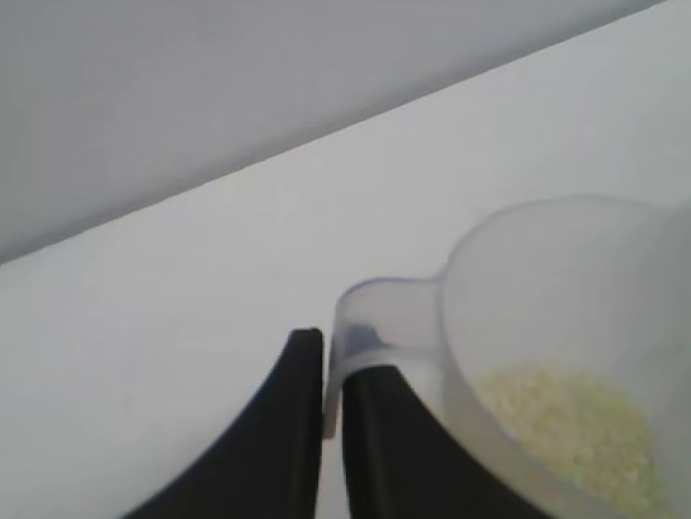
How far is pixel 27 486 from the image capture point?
0.210m

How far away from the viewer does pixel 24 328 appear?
0.268 meters

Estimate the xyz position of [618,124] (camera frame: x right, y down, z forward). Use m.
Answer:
(0.131, -0.065, 0.316)

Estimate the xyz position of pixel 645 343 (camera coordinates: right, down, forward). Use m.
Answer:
(0.098, 0.027, 0.218)

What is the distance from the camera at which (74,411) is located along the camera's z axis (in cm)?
23.0

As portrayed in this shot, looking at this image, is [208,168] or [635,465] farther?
[208,168]

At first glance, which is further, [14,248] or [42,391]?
[14,248]

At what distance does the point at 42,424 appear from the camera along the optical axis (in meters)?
0.228

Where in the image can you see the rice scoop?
(554, 306)

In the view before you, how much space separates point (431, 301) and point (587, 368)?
0.058m

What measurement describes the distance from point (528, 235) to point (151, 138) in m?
0.184

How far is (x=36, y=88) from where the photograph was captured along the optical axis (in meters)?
0.278

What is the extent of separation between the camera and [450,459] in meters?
0.080

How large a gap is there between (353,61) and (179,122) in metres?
0.099

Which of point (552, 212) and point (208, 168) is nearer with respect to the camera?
point (552, 212)

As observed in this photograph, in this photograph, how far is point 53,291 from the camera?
0.284m

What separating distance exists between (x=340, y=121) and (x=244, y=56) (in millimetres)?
69

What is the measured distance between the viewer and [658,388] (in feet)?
0.673
